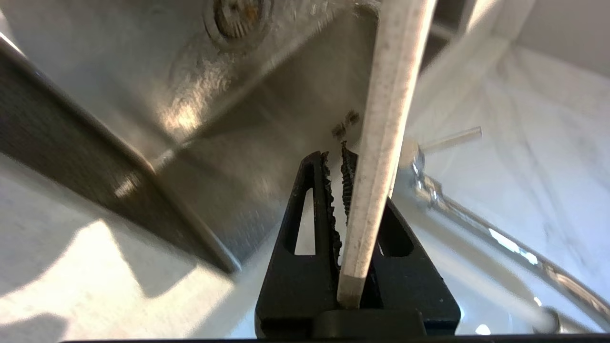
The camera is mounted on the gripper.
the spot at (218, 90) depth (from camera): 18 in
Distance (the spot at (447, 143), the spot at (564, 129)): 8 in
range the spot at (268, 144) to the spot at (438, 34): 13 in
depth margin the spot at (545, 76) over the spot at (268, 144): 5 in
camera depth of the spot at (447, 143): 20 in
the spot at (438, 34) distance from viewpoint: 20 in
